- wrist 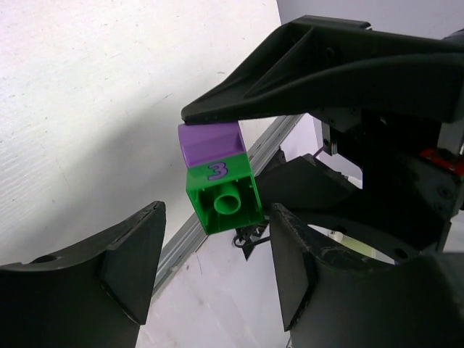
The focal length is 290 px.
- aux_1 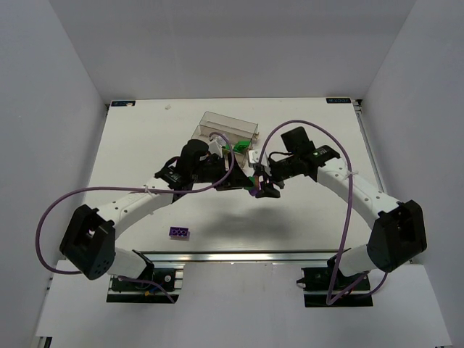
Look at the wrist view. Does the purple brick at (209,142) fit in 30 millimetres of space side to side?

Yes

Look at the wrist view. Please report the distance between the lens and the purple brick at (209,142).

Estimated at 144 millimetres.

